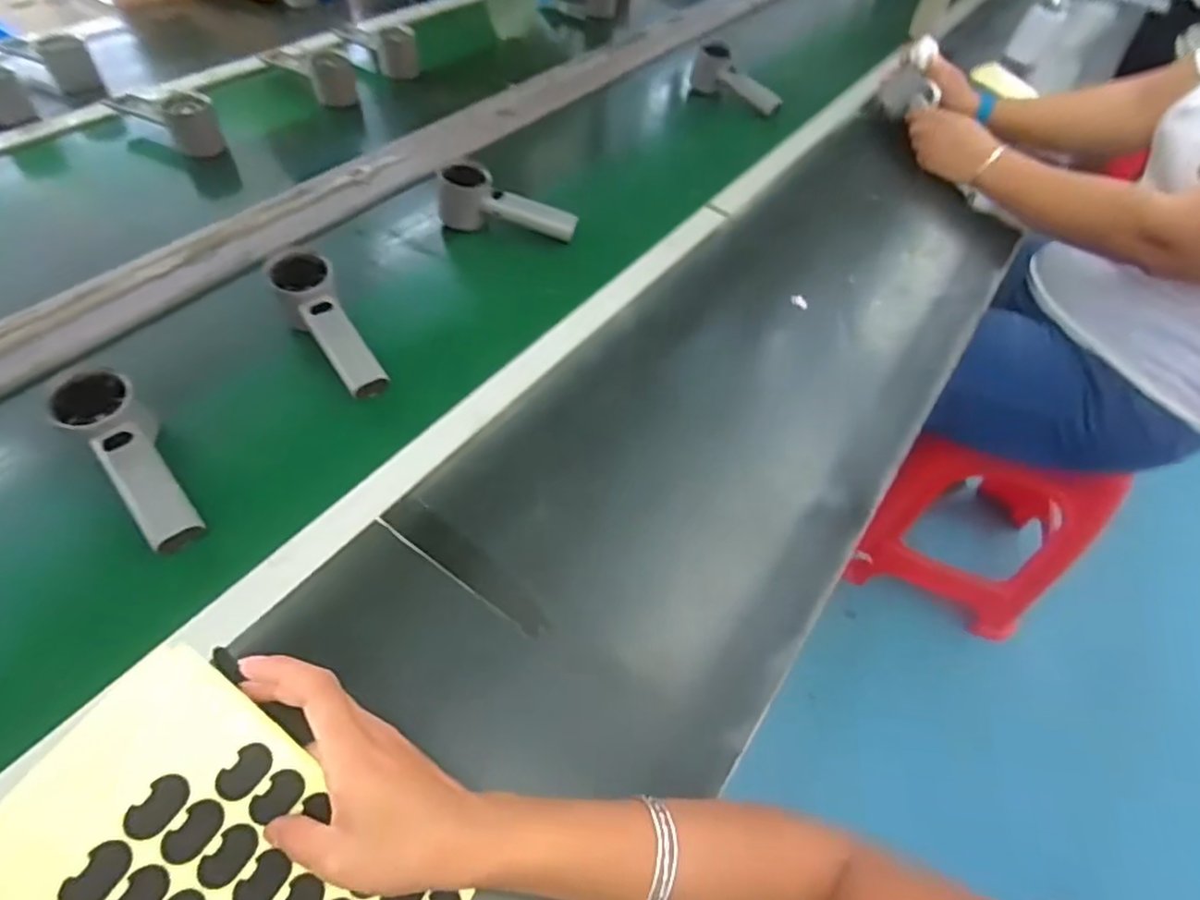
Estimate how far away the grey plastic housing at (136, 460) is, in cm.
46.5
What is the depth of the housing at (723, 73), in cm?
95.6
